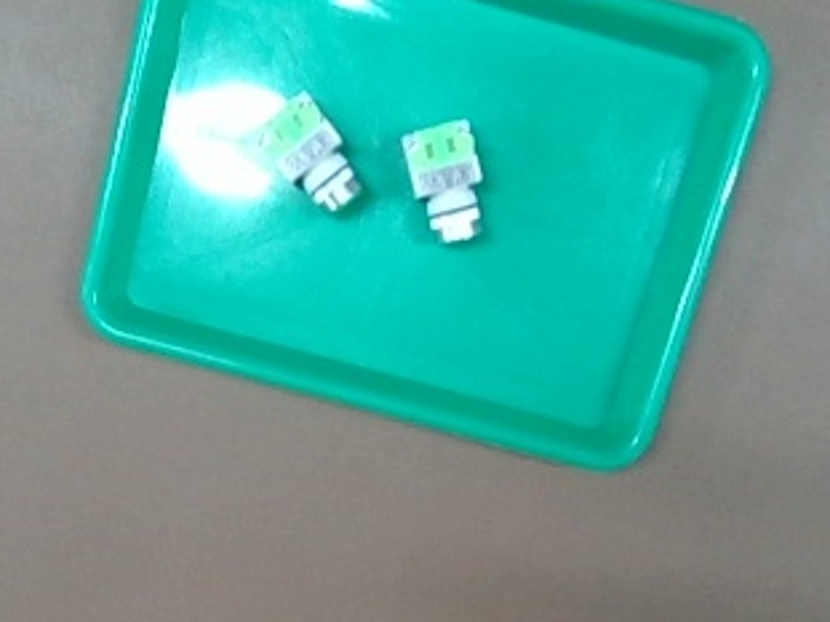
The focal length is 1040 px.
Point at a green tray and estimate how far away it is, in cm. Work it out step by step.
Location: (609, 100)
Endpoints: (123, 97), (708, 257)
Size in pixels = √((708 − 123)² + (257 − 97)²) = 606 px
Physical size ≈ 33.3 cm
Depth = focal length × physical size ÷ size in pixels = 1040 × 33.3 ÷ 606 = 57.1 cm
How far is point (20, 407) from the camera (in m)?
0.625
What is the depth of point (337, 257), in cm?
60.1
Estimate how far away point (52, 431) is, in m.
0.627
